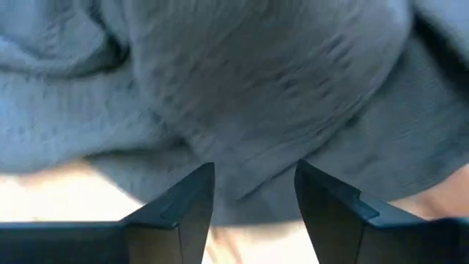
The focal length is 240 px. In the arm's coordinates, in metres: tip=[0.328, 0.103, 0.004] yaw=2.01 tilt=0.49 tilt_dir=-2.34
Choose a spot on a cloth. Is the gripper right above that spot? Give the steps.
Cloth: at (129, 107)
Going straight down, the gripper lands at: (260, 170)
Error right in the picture ≈ -0.075 m
Error up in the picture ≈ 0.035 m
Picture right, in the arm's axes = (cos(yaw), sin(yaw)) = (cos(2.01), sin(2.01)) = (-0.425, 0.905)
Picture up, in the arm's axes = (-sin(yaw), cos(yaw)) = (-0.905, -0.425)
Move = error right × picture right + error up × picture up = -0.075 × (-0.425, 0.905) + 0.035 × (-0.905, -0.425) = (0.000, -0.083) m
Target = tip + move = (0.328, 0.103) + (0.000, -0.083) = (0.328, 0.020) m
Length of the move = √(0.000² + (-0.083)²) = 0.083 m
Lined up (within 0.02 m)? 0.083 ≥ 0.02, so no
